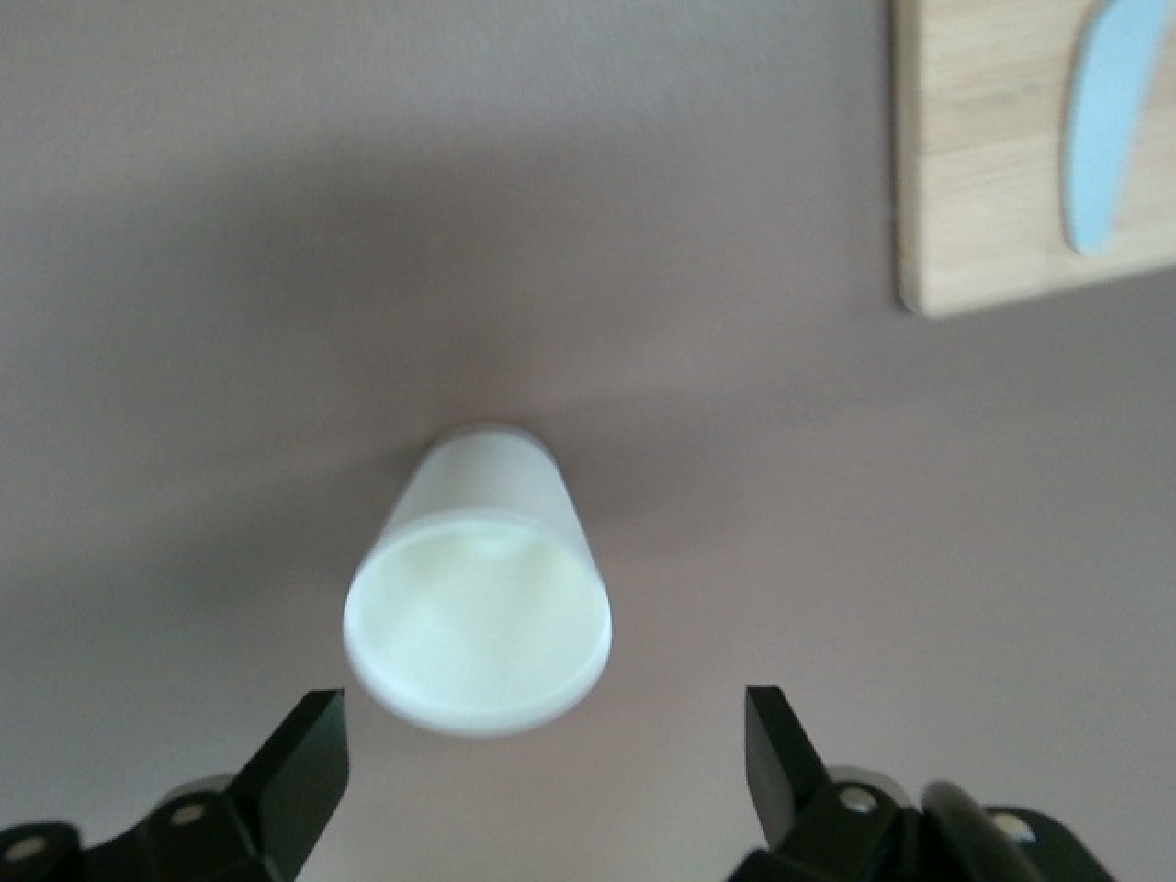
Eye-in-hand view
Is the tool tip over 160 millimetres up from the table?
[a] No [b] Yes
a
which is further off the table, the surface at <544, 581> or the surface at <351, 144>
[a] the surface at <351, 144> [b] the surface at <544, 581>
b
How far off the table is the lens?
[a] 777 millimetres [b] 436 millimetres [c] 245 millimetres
c
